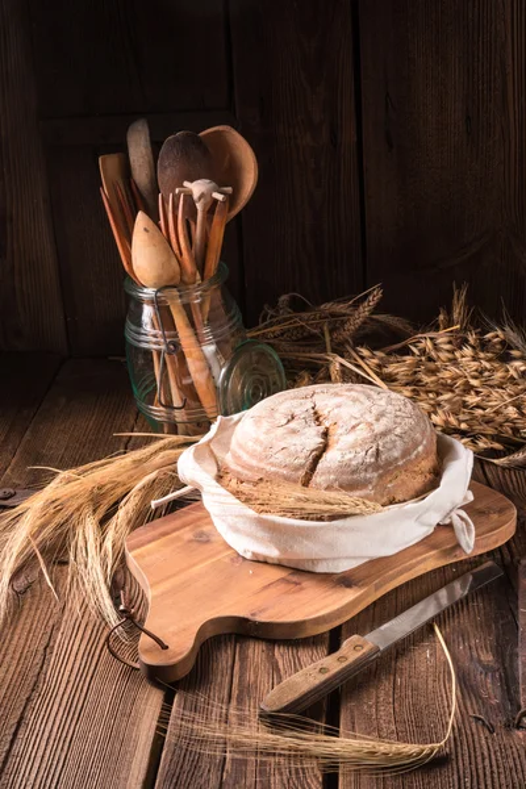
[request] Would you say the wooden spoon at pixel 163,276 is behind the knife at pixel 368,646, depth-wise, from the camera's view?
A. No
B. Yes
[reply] B
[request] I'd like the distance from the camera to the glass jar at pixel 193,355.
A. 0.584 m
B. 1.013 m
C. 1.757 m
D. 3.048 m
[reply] C
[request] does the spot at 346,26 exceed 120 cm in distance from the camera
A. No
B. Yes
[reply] B
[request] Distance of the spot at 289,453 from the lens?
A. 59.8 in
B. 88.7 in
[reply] A
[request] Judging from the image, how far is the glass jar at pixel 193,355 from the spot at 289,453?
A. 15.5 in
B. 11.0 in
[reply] B
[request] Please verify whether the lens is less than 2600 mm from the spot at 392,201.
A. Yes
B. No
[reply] A
